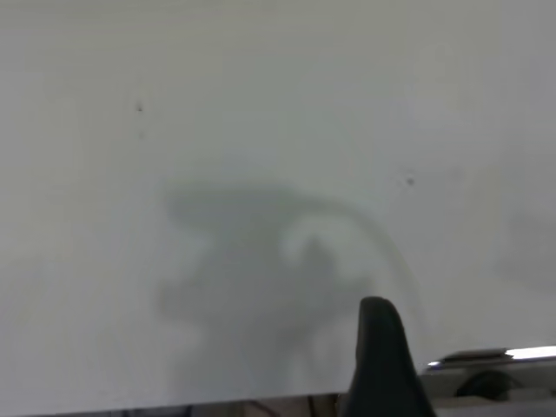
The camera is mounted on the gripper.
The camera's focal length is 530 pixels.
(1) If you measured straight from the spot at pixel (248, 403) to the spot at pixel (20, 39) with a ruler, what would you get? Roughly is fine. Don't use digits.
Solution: three hundred twenty-four millimetres
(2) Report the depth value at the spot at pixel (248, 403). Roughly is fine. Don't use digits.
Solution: four hundred fourteen millimetres
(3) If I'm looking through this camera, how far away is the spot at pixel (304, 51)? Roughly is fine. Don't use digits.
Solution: four hundred six millimetres
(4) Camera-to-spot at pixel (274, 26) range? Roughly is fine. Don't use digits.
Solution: four hundred five millimetres
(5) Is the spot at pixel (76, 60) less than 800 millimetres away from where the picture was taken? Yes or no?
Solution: yes
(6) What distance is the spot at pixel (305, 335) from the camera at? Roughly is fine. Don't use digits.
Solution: four hundred ten millimetres
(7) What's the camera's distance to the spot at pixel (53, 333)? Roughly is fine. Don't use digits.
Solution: four hundred four millimetres
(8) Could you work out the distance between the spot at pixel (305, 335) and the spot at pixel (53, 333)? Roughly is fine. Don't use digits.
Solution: one hundred ninety millimetres
